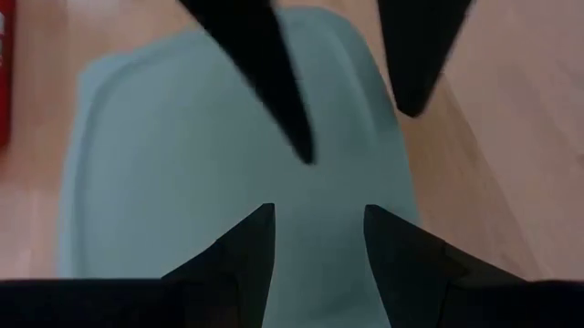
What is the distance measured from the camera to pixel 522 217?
0.164m

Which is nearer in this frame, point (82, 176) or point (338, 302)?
point (338, 302)

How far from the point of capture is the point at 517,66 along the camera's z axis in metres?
0.185

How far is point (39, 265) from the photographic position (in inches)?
9.26

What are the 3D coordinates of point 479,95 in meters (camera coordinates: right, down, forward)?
(0.118, -0.046, 0.186)

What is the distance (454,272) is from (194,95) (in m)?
0.218

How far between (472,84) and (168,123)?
219mm

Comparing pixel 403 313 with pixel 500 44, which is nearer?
pixel 403 313

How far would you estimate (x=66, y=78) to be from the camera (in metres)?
0.282

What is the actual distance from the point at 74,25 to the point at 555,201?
0.427 meters

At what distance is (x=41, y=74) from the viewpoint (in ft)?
0.959

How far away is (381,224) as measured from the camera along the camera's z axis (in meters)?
0.089

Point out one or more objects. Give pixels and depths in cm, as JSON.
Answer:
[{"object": "pale blue lid", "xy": [229, 164], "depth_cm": 20.7}]

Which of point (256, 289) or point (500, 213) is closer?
point (256, 289)

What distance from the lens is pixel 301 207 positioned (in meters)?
0.181

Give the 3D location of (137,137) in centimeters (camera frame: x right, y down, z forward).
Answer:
(-12.6, -2.4, 23.7)

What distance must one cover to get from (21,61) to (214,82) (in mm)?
238

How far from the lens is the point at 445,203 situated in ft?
0.576
